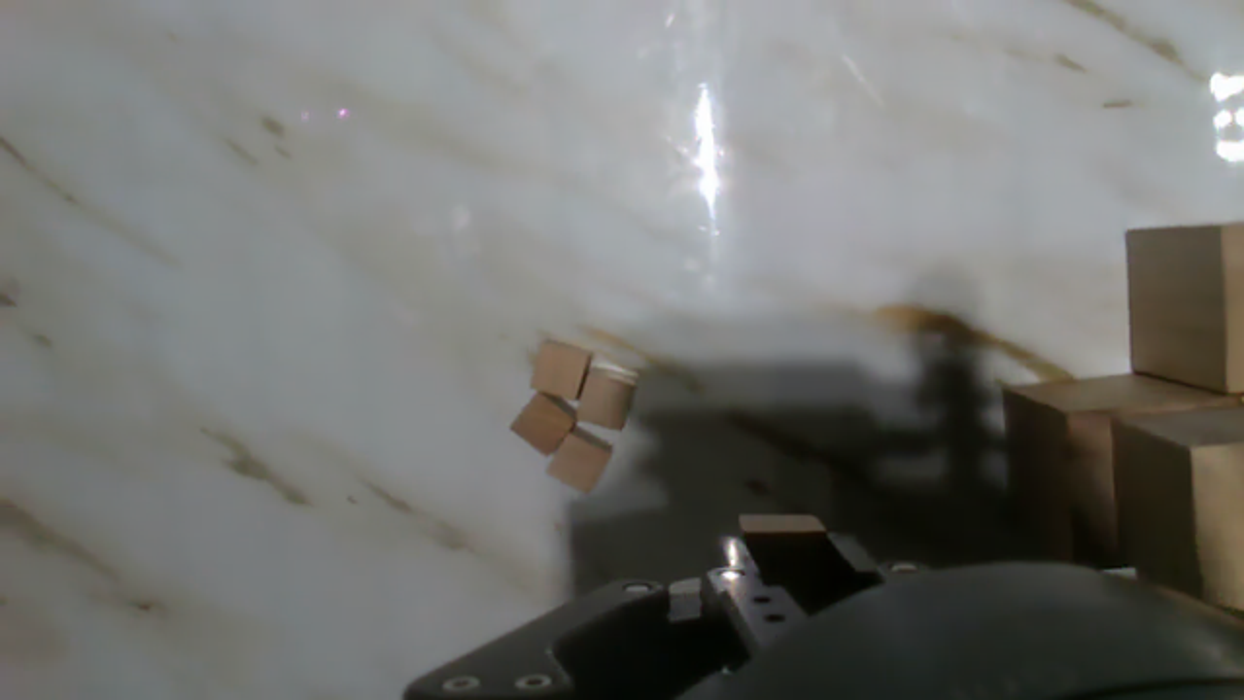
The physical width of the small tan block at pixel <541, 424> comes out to 0.02 m.
